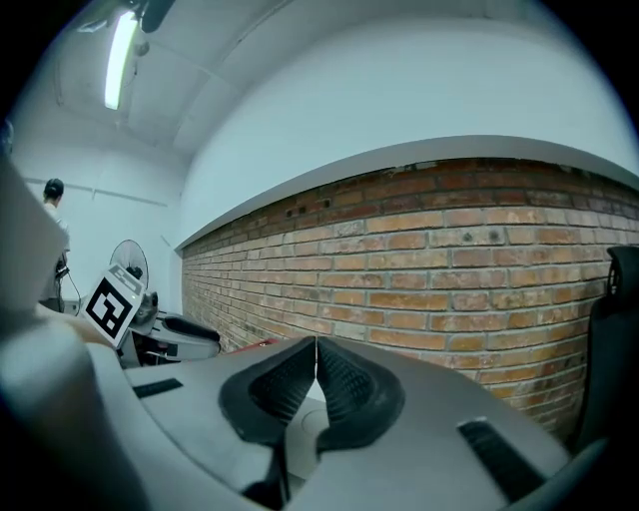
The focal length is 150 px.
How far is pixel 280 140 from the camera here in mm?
518

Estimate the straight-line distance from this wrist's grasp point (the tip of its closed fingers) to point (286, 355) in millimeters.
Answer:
32

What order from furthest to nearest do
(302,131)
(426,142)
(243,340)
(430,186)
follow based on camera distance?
(243,340) → (302,131) → (430,186) → (426,142)

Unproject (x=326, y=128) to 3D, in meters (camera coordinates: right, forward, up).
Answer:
(0.023, 0.399, 0.425)

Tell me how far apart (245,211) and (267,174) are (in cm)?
26.5

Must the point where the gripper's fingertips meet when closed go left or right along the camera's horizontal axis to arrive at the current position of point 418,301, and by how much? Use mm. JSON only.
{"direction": "right", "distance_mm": 280}

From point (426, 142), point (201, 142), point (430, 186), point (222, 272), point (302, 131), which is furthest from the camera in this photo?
point (201, 142)

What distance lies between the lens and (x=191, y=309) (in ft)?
4.597

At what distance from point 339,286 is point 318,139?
1.624 ft

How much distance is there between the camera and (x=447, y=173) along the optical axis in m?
0.331

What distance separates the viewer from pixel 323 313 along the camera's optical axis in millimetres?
515

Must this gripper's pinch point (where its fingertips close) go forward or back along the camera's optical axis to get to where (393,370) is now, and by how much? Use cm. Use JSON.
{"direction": "back", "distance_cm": 4.7}

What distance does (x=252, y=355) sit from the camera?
0.238 feet

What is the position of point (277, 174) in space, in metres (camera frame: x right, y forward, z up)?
(-0.157, 0.502, 0.312)

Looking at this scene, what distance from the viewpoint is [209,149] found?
3.920 feet

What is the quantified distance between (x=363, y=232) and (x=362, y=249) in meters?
0.055

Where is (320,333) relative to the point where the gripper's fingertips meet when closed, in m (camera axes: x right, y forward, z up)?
(0.011, 0.405, -0.218)

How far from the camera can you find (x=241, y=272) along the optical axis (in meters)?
0.812

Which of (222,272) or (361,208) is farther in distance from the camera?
(222,272)

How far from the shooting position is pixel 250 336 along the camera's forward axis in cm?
73.2

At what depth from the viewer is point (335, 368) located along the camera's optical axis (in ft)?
0.263

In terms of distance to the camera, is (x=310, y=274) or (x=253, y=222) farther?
(x=253, y=222)

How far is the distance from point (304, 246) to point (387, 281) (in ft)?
1.091

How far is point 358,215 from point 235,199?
1.951 ft

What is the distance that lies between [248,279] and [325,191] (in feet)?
1.962

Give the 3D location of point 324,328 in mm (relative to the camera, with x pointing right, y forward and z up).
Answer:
(19, 506, -249)

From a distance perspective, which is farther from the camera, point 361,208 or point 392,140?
point 361,208
